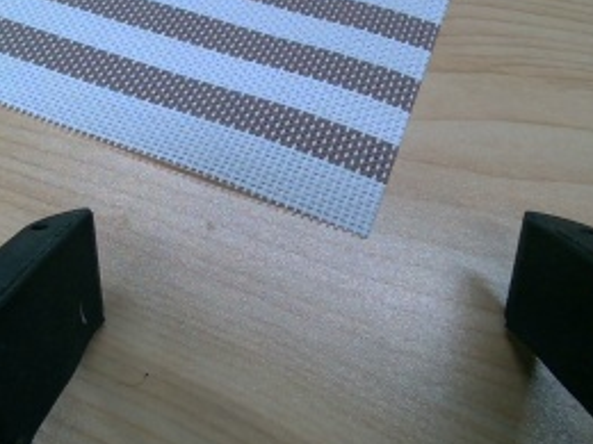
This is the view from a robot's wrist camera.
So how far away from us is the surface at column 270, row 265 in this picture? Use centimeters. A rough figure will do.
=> About 11 cm
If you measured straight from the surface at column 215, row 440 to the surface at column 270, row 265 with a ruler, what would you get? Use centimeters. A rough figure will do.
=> About 4 cm
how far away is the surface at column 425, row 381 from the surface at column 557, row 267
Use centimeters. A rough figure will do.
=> About 3 cm
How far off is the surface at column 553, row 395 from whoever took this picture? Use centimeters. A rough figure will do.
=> About 10 cm
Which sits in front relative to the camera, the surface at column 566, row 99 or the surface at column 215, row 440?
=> The surface at column 215, row 440
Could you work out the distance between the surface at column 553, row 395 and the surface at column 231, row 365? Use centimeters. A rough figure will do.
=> About 6 cm
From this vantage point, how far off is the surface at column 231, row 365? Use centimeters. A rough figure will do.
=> About 10 cm
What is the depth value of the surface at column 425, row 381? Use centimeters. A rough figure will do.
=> About 10 cm
